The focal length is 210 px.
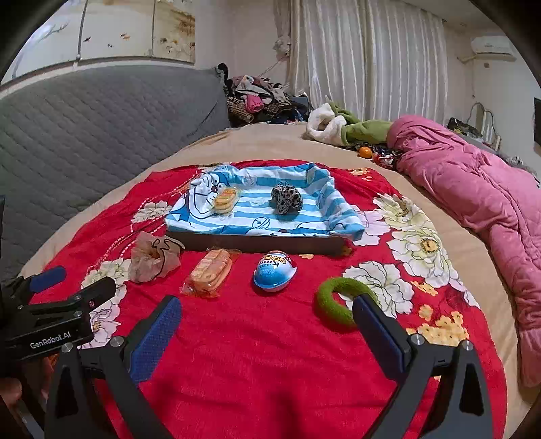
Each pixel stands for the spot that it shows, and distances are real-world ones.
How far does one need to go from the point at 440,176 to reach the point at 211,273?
0.684 meters

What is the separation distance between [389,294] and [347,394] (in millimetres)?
146

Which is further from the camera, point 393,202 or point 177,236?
point 393,202

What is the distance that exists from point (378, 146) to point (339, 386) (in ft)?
3.135

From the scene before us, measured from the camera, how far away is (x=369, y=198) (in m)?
0.455

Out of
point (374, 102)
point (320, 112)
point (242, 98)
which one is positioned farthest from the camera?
point (374, 102)

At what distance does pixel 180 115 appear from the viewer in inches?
39.80

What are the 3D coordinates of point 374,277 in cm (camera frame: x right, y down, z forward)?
(15.2, 5.9, 26.9)

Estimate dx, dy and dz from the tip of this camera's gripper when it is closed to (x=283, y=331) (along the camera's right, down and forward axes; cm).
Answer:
(1.4, 6.7, 7.9)

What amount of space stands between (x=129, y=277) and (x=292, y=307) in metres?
0.243

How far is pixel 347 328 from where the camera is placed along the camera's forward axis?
20.6 centimetres

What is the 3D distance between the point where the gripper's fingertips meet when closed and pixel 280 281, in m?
0.119

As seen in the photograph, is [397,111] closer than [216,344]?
No

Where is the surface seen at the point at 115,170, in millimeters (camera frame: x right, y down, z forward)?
(-626, -270, 644)

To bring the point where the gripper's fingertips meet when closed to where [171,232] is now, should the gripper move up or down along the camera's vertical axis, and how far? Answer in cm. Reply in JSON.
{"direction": "up", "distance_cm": 4.2}

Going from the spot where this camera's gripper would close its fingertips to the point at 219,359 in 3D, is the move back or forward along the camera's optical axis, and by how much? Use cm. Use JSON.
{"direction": "forward", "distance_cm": 5.1}

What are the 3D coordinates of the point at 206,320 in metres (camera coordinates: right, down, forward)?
(-0.073, 0.099, 0.221)

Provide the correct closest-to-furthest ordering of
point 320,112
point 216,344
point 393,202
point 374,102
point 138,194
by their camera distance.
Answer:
point 216,344
point 393,202
point 138,194
point 320,112
point 374,102

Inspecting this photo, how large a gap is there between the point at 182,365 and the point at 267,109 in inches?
77.39

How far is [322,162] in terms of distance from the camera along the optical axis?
2.332ft

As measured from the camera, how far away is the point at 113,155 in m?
0.627

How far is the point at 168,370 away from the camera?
0.164m

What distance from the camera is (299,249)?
0.322 metres

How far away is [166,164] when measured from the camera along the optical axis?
2.543 ft

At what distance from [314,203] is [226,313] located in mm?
312

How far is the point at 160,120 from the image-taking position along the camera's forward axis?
85.8 centimetres
